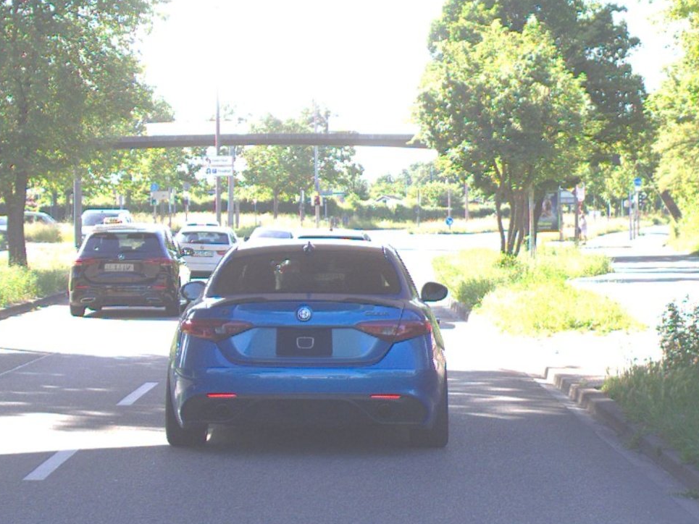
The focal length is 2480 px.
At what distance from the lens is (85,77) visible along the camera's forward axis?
175 feet

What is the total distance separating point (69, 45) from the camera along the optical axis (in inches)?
2058

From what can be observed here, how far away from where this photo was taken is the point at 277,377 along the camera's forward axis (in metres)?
15.3

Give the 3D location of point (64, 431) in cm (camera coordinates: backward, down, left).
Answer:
(-1811, 123, 208)

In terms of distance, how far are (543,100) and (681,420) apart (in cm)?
4506

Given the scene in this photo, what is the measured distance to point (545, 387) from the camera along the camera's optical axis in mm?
23185

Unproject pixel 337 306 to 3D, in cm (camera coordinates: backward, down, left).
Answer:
(-1545, 27, 8)

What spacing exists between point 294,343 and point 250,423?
57 cm

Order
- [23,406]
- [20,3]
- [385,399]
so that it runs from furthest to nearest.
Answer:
1. [20,3]
2. [23,406]
3. [385,399]

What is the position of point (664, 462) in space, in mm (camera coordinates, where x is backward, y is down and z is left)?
(-16120, 1294, -2049)

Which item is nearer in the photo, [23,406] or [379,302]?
[379,302]

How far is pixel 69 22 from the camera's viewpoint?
52.3 meters

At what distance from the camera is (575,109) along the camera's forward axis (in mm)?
62900

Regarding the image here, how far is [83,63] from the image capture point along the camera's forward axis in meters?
52.7

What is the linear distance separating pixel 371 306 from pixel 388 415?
0.69 m

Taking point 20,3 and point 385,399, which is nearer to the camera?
point 385,399

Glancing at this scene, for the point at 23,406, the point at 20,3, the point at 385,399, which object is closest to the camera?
the point at 385,399

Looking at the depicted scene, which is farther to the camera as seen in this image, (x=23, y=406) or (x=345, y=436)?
(x=23, y=406)

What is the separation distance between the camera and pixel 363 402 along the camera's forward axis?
15.3 meters

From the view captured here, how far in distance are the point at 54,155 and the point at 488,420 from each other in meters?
36.1

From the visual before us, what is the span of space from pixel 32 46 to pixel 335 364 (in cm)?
3739

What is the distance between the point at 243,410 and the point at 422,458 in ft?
5.07

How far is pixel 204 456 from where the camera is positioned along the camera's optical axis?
16.3 meters
